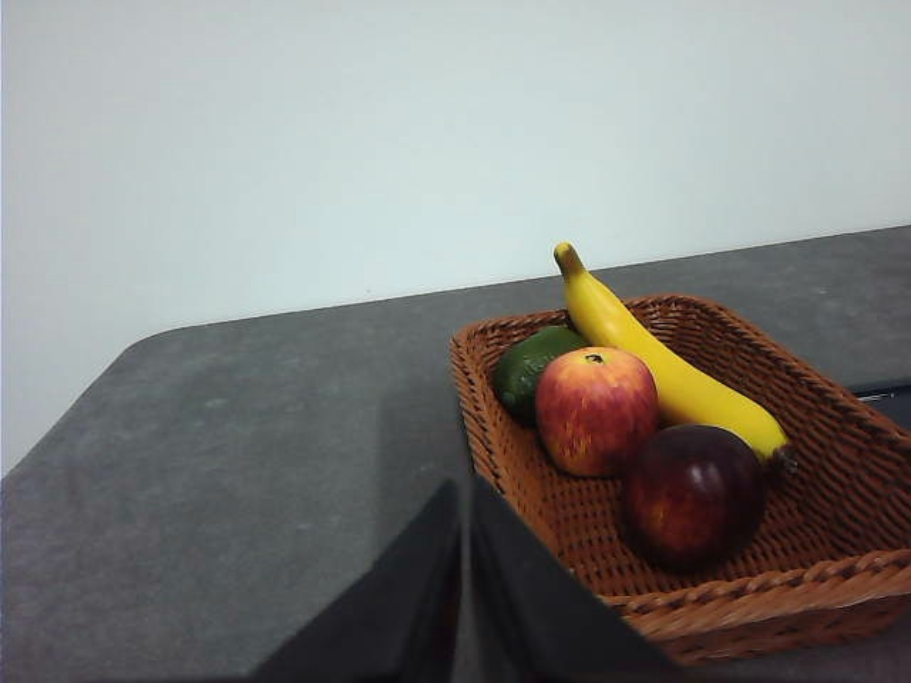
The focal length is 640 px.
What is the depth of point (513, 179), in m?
0.71
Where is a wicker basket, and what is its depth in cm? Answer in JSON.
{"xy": [797, 576], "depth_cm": 22.4}
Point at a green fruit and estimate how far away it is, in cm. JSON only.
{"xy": [530, 364], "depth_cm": 41.3}
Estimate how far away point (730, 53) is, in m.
0.69
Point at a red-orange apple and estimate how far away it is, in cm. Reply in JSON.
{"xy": [597, 407], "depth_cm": 34.4}
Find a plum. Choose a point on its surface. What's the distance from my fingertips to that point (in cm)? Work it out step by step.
Where the fingertips would meet: pixel (471, 497), depth ~ 12.3 cm
Plum: pixel (693, 495), depth ~ 27.9 cm
Ahead = object depth - fingertip depth = 27.9 - 12.3 = 15.6 cm
Right of the fingertips ~ 9.7 cm
Down from the fingertips ~ 3.7 cm
Total distance = sqrt(ahead**2 + right**2 + down**2) = sqrt(15.6**2 + 9.7**2 + 3.7**2) = 18.7 cm
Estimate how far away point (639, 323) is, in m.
0.44
